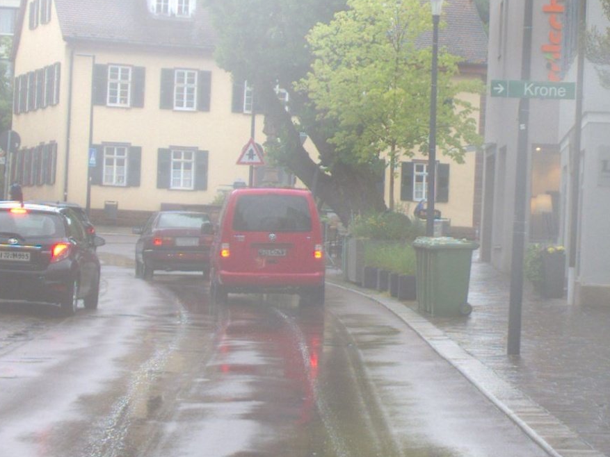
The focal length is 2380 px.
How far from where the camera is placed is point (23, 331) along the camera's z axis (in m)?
27.4

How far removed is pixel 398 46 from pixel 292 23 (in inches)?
315

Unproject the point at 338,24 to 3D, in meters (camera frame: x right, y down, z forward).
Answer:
(0.67, -4.04, 47.43)

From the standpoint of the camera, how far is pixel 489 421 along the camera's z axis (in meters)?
17.2

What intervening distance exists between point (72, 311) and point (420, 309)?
5434mm

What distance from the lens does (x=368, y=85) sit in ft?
154

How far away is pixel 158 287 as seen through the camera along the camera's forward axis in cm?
4079

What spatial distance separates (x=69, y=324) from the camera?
29.5 meters

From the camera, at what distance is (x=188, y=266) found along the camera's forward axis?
159 feet

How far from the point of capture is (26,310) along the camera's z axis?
105 feet

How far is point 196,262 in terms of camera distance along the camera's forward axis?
48.1m

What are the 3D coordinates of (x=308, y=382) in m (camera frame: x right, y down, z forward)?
(0.05, 2.35, 36.65)

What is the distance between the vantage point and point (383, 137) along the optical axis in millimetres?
47483

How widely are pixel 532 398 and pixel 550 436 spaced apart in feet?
10.3

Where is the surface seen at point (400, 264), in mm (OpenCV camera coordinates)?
(1732, 656, 42977)
